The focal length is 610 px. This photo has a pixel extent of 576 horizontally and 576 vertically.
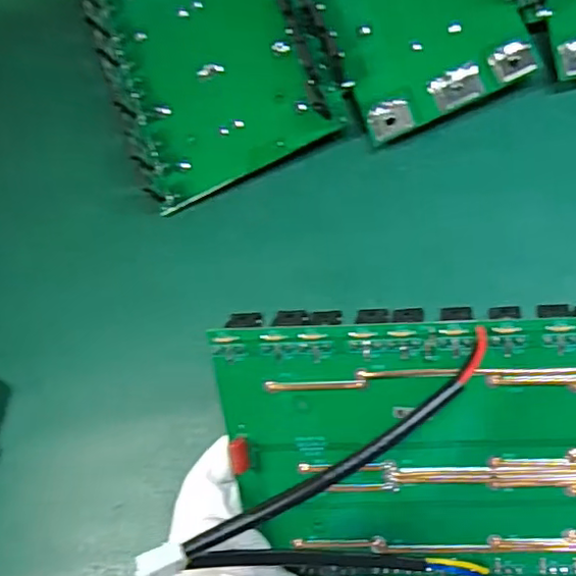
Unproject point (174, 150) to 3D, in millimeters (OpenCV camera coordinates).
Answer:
(-66, -83, 457)

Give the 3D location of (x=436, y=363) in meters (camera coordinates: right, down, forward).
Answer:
(0.067, 0.034, 0.262)

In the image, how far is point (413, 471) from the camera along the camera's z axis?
0.277 m

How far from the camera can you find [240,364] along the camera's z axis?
0.288m

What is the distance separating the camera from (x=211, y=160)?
1.463 ft

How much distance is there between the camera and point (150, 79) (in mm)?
481

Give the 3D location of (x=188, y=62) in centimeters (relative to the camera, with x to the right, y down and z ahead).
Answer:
(-5.7, -14.2, 47.0)

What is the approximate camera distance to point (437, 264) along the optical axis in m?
0.374

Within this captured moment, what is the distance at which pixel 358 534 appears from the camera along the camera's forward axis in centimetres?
29.6

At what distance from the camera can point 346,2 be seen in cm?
44.6

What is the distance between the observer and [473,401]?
10.25 inches

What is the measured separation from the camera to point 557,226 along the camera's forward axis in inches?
13.97
